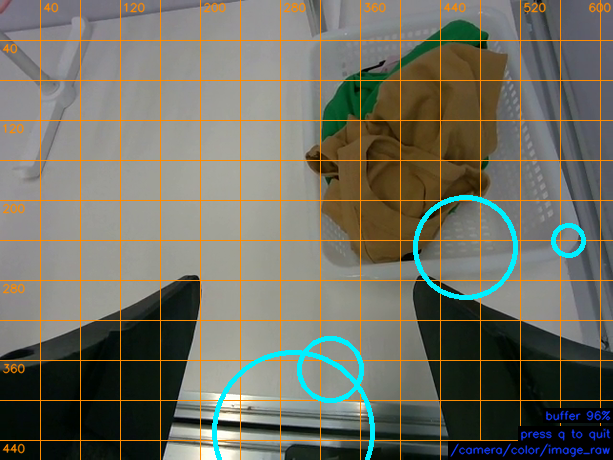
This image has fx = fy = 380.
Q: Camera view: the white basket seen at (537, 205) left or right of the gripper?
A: right
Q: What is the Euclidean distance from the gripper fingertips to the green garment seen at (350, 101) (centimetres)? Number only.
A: 36.2
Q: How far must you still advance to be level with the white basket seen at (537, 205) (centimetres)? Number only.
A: 21.8
